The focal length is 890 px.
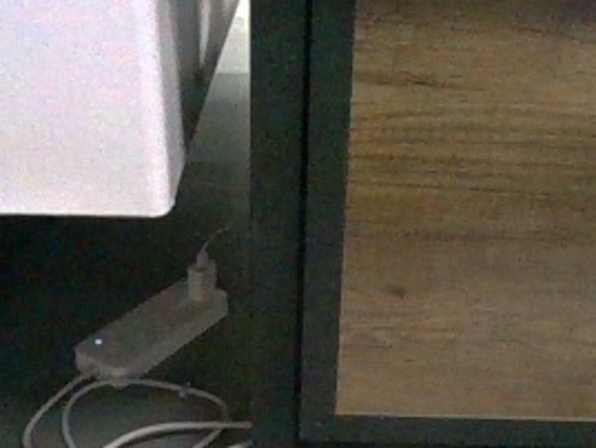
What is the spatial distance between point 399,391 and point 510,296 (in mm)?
133

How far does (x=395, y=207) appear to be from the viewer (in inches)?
27.28

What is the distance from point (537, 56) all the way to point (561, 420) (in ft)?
1.089

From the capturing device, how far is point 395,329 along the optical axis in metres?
0.744

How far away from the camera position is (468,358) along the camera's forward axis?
755 mm

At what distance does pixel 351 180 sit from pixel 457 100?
0.097m

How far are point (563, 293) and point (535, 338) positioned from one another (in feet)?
0.157

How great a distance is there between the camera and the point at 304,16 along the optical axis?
617 millimetres

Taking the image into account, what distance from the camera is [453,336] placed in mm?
745

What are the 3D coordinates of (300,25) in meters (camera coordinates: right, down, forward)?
(0.002, -0.132, 0.616)

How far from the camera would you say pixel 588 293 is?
0.721m

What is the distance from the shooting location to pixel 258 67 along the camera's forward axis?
2.068 feet

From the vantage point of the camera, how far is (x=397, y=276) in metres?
0.721

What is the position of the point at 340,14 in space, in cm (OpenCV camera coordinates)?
(2.9, -14.2, 63.1)

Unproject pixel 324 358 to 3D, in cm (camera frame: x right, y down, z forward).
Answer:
(2.3, 11.6, 75.7)

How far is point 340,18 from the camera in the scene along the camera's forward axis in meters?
0.632

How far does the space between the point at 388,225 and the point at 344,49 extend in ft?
0.465
